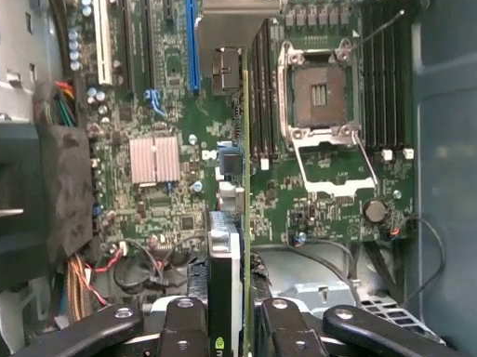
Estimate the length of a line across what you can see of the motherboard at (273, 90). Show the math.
Actual size ≈ 30.9 cm
Opposite edges: (75, 98), (409, 86)
Size in pixels = √((409 - 75)² + (98 - 86)²) = 334 px
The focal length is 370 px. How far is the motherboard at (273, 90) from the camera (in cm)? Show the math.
Depth = focal length · actual size / size in pixels = 370 · 30.9 / 334 = 34.2 cm
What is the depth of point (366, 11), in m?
0.341
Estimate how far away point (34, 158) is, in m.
0.226
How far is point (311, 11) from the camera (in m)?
0.340
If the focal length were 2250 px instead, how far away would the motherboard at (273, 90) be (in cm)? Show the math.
Depth = focal length · actual size / size in pixels = 2250 · 30.9 / 334 = 208.2 cm
